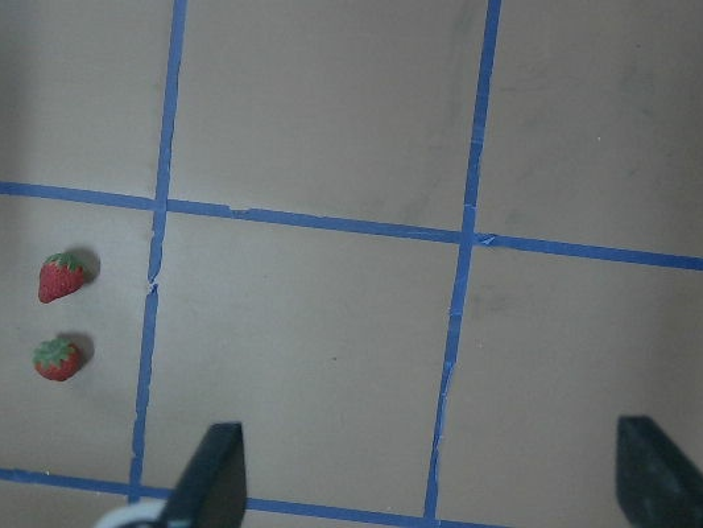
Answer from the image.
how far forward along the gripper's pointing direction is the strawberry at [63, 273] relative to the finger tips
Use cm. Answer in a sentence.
Along where the gripper points, the separation between its tips and the strawberry at [63, 273] is 29.7 centimetres.
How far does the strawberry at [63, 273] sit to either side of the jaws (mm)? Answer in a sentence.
The sideways correction needed to align the end effector with the strawberry at [63, 273] is 254 millimetres to the left.
